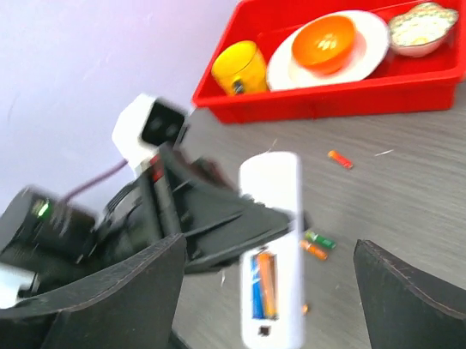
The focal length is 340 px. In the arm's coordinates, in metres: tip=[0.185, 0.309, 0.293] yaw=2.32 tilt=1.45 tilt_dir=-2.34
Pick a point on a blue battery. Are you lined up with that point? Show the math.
Blue battery: at (255, 272)
Going straight down, the gripper lands at: (375, 348)
Gap right in the image ≈ -0.044 m
Gap up in the image ≈ 0.020 m
Image right, in the arm's axes = (cos(yaw), sin(yaw)) = (cos(2.32), sin(2.32)) = (-0.681, 0.732)
Image up, in the arm's axes = (-sin(yaw), cos(yaw)) = (-0.732, -0.681)
Move = gap right × image right + gap up × image up = -0.044 × (-0.681, 0.732) + 0.020 × (-0.732, -0.681) = (0.015, -0.046) m
New position = tip + move = (0.185, 0.309) + (0.015, -0.046) = (0.200, 0.263) m
Length of the move = √(0.015² + (-0.046)²) = 0.048 m
Lined up (within 0.02 m)? 0.048 ≥ 0.02, so no
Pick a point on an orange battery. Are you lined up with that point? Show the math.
Orange battery: at (267, 259)
Going straight down, the gripper lands at: (375, 348)
Gap right in the image ≈ -0.033 m
Gap up in the image ≈ 0.026 m
Image right, in the arm's axes = (cos(yaw), sin(yaw)) = (cos(2.32), sin(2.32)) = (-0.681, 0.732)
Image up, in the arm's axes = (-sin(yaw), cos(yaw)) = (-0.732, -0.681)
Move = gap right × image right + gap up × image up = -0.033 × (-0.681, 0.732) + 0.026 × (-0.732, -0.681) = (0.003, -0.042) m
New position = tip + move = (0.185, 0.309) + (0.003, -0.042) = (0.188, 0.267) m
Length of the move = √(0.003² + (-0.042)²) = 0.042 m
Lined up (within 0.02 m)? 0.042 ≥ 0.02, so no
